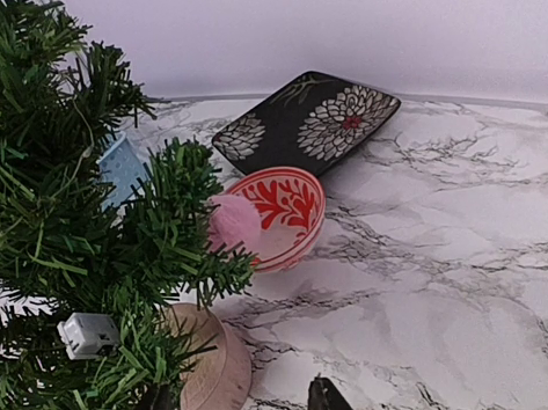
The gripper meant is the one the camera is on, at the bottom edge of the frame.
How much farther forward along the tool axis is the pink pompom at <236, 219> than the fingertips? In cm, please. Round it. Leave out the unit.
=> 19
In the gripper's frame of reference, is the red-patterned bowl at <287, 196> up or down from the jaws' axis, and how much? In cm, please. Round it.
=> 8 down
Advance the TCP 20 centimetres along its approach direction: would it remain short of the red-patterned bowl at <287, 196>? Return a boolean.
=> true
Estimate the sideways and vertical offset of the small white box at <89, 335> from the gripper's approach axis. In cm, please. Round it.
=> 7 to the left and 4 down
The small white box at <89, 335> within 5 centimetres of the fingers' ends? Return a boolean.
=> false
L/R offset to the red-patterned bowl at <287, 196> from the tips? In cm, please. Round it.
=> 5 to the right
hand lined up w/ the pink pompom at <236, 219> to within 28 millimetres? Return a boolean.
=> false
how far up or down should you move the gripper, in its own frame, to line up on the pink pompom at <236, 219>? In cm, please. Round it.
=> 5 down
